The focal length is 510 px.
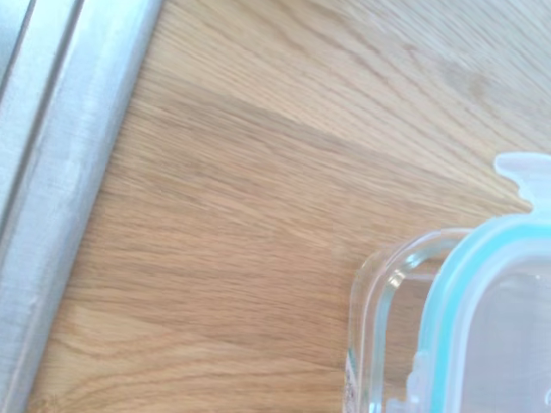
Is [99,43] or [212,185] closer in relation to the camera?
[99,43]

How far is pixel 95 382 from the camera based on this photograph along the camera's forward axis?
0.694ft

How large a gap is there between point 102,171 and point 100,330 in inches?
2.55

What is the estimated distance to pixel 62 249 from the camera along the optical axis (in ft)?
0.64

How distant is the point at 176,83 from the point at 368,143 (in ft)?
0.29

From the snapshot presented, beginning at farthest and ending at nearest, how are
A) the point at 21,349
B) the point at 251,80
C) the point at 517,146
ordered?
1. the point at 517,146
2. the point at 251,80
3. the point at 21,349

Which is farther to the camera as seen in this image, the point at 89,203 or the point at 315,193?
the point at 315,193

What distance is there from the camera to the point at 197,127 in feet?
0.70

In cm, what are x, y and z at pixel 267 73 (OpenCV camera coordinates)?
(-0.7, -5.8, 22.0)

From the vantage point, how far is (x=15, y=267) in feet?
0.62

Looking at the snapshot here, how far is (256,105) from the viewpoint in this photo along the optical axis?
0.721 ft

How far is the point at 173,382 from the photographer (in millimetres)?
219

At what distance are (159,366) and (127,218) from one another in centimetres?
6.4

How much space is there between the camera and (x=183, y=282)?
0.713 ft

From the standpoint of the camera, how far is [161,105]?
21.0 centimetres

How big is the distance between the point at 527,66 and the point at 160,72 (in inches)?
6.76

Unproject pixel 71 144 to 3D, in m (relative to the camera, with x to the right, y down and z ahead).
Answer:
(-0.079, -0.024, 0.194)

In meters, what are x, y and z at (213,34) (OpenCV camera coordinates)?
(-0.028, -0.072, 0.214)

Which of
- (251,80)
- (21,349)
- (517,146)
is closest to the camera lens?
(21,349)

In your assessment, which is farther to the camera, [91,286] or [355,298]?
[355,298]

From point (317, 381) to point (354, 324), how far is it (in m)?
0.03

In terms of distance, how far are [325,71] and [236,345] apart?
4.94 inches

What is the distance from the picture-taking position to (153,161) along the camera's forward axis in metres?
0.21
